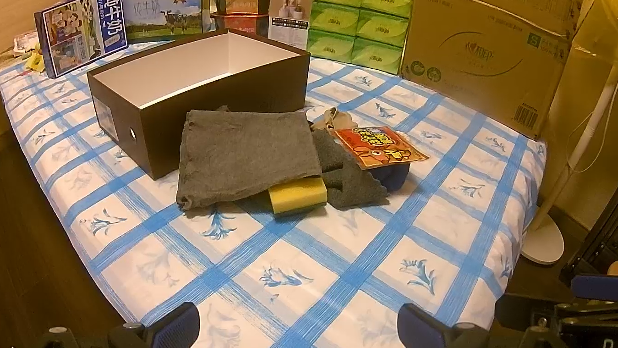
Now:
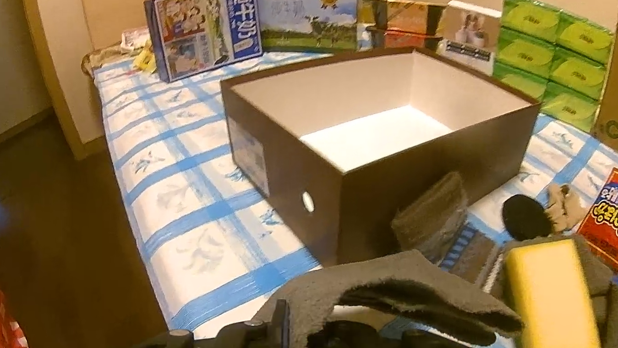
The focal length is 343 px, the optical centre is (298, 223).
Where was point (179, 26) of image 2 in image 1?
[62, 31]
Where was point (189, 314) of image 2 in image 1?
[72, 212]
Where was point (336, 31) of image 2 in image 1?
[186, 20]
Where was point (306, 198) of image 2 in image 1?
[132, 132]
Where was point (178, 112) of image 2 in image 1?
[62, 99]
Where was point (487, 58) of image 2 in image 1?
[305, 26]
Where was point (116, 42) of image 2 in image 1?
[10, 47]
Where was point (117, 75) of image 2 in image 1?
[13, 77]
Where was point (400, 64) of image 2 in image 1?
[219, 42]
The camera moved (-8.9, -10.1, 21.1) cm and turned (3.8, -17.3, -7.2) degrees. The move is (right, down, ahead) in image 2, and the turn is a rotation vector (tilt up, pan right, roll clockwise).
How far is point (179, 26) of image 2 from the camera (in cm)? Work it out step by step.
Match in image 1: (62, 31)
Lens distortion: too large to triangulate
Depth by eye ≈ 67.9 cm
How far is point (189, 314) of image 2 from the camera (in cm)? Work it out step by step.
Match in image 1: (72, 212)
Lens distortion: too large to triangulate
Depth by eye ≈ 28.8 cm
